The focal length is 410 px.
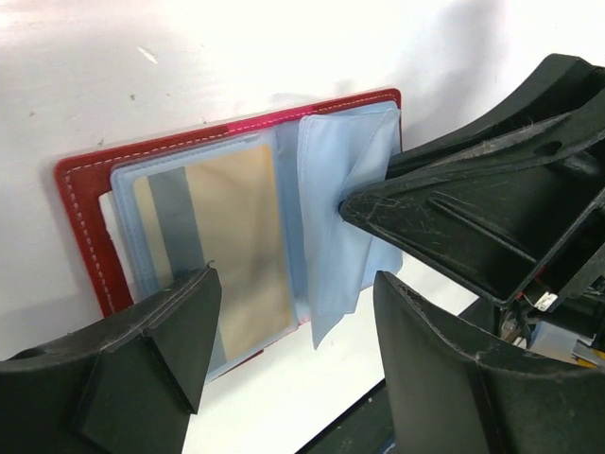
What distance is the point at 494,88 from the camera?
0.928 feet

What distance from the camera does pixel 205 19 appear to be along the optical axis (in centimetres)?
14.0

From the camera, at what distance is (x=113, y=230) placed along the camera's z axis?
134 mm

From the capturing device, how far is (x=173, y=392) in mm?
102

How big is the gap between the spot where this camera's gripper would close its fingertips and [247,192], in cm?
3.8

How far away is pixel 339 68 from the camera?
18.5cm

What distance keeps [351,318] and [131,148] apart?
0.157 m

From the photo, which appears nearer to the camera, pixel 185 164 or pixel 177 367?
pixel 177 367

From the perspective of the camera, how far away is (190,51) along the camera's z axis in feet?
0.456

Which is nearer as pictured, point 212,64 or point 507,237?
point 212,64

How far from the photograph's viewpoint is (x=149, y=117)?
13.6 cm

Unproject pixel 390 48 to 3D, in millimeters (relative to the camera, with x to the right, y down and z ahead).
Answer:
(44, -89, 204)

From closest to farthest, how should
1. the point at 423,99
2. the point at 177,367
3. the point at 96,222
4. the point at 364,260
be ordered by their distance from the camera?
the point at 177,367 < the point at 96,222 < the point at 364,260 < the point at 423,99

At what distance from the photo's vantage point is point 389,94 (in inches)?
8.17

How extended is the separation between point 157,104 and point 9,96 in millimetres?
41

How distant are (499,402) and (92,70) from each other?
0.131m

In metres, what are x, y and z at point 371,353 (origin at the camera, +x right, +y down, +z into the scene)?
(0.044, 0.082, 0.264)

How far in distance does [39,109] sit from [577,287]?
20.4 cm

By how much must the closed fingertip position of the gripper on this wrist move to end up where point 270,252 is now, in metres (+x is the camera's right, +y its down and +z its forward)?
(-0.010, -0.008, 0.025)

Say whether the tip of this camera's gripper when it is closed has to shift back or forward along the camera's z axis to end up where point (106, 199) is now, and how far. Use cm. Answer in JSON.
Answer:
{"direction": "back", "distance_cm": 1.9}

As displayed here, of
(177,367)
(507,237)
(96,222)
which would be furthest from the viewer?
(507,237)

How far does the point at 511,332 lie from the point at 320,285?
0.971 feet

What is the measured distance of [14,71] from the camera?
0.360 ft

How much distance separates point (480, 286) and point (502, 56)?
7.40 inches

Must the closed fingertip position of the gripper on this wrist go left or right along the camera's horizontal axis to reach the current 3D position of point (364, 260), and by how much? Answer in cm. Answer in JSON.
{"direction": "right", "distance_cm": 3.4}

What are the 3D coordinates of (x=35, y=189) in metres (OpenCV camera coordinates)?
(-0.078, -0.011, 0.119)
